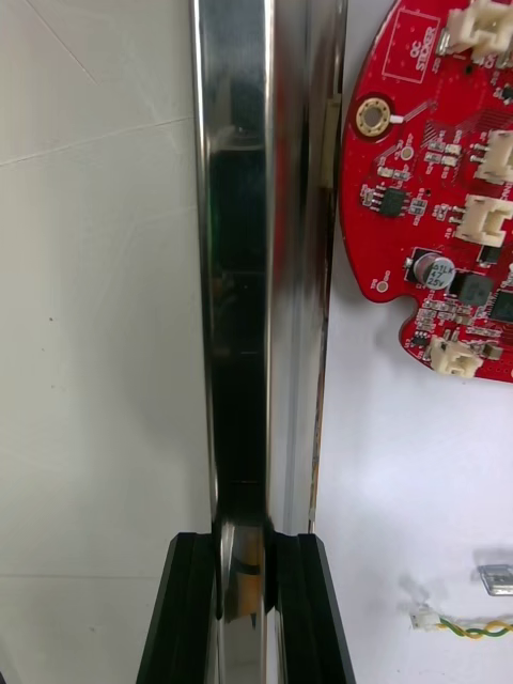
I need to know if the red circuit board near (x=449, y=182) is closer than 1 inch to the camera.
[A] No [B] Yes
=> [A]
distance camera the spot at (x=24, y=557)
[A] 5.6 inches [B] 2.9 inches
=> [A]
I wonder if the spot at (x=96, y=179) is further away from the camera than the spot at (x=382, y=60).
[A] Yes [B] No
=> [A]
